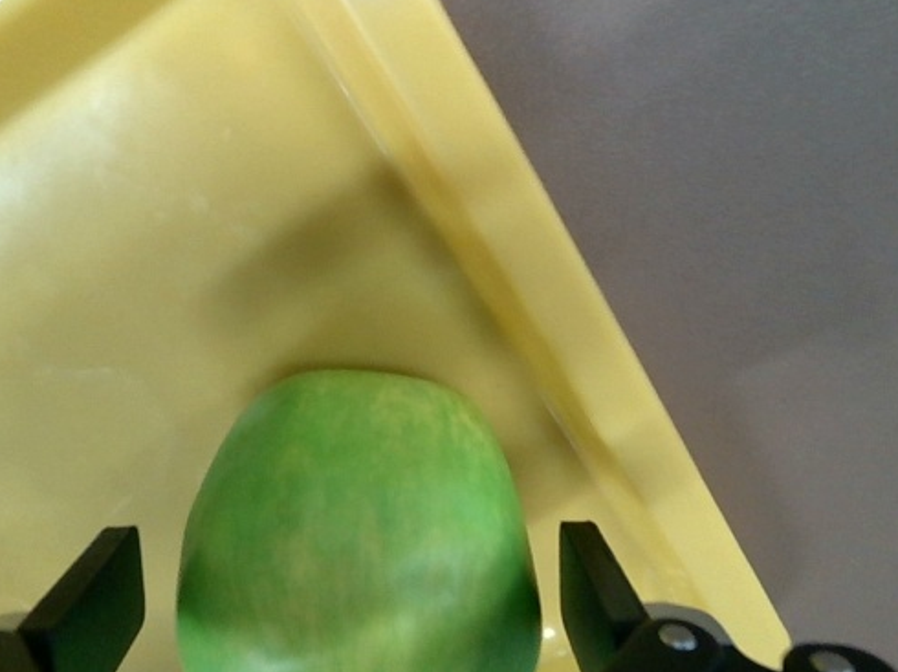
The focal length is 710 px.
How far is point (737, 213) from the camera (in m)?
0.161
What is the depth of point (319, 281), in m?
0.163
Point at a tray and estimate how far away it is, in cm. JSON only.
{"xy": [164, 147], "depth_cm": 14.8}
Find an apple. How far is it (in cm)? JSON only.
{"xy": [354, 579], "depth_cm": 12.3}
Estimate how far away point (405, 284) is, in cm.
16.3
